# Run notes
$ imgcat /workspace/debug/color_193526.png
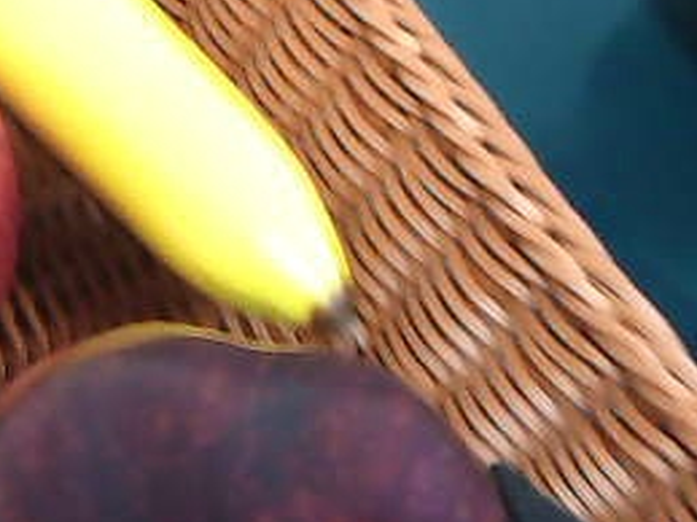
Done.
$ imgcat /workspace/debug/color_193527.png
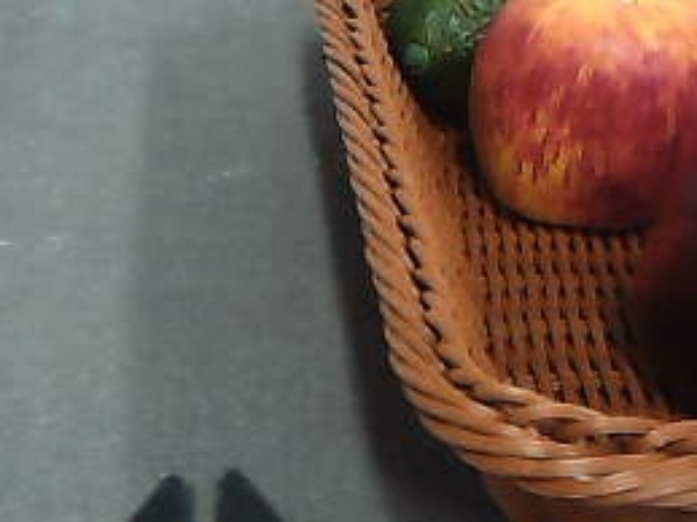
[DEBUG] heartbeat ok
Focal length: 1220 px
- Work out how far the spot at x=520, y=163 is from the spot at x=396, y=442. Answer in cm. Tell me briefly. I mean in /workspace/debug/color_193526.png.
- About 14.4 centimetres, straight-line.
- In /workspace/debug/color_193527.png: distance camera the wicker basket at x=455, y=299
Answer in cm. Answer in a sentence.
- I'd estimate 26.1 centimetres.
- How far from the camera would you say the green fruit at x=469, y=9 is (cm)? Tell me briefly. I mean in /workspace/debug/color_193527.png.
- Maybe 38.9 centimetres.
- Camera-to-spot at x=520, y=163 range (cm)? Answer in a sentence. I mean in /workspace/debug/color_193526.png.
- The camera is 23.7 centimetres from the spot at x=520, y=163.
